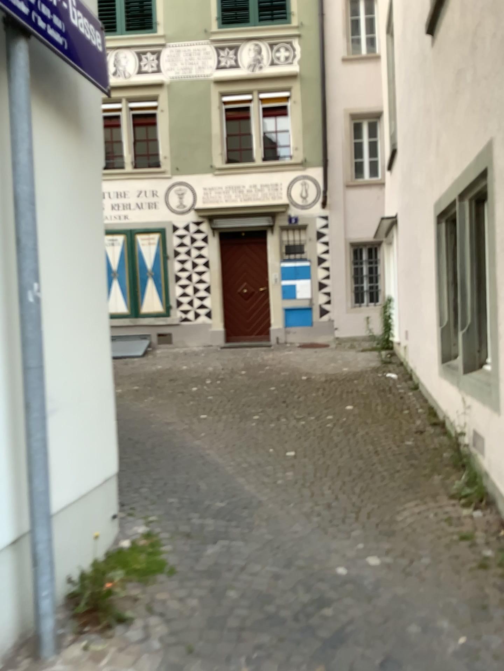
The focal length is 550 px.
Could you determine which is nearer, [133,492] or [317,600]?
[317,600]

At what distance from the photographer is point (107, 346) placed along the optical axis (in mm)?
2977

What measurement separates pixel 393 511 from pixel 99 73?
3.03 meters

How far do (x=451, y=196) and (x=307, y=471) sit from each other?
2.44 metres

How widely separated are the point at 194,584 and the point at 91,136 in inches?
91.7

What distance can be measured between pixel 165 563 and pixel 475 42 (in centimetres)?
366

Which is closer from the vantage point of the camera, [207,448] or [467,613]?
[467,613]

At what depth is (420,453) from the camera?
177 inches

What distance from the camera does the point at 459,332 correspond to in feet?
14.3

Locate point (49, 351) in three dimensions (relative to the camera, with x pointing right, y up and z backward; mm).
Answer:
(-891, -78, -2428)

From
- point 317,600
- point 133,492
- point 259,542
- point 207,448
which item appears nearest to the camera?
point 317,600

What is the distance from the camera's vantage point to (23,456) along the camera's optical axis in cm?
215

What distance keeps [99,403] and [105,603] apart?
0.96m

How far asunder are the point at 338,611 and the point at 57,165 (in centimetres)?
239

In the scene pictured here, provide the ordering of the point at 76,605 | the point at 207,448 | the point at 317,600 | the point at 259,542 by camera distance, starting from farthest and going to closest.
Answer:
the point at 207,448
the point at 259,542
the point at 317,600
the point at 76,605

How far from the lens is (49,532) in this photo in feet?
6.98

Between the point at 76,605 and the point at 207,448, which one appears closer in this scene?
the point at 76,605

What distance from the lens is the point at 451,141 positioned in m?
4.42

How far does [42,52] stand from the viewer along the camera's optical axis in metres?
2.37

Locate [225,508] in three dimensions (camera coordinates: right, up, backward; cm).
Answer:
(-18, -115, -364)

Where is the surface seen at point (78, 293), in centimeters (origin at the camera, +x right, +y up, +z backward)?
(-86, 20, -272)

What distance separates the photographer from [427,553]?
301cm

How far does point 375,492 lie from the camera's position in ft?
12.6
